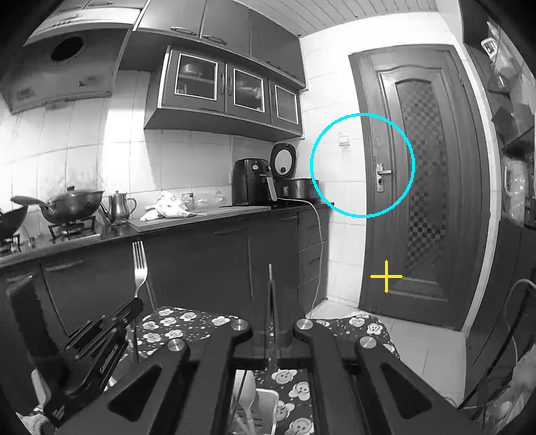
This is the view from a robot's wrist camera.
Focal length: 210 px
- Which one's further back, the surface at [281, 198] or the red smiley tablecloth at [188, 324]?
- the surface at [281, 198]
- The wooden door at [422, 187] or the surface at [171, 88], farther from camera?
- the wooden door at [422, 187]
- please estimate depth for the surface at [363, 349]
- around 64 mm
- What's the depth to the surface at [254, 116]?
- around 1100 mm
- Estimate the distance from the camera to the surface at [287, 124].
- around 1329 mm
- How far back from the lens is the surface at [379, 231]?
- around 1186 mm
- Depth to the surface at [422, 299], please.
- around 1010 mm
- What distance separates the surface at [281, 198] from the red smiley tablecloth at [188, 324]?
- around 1059 mm
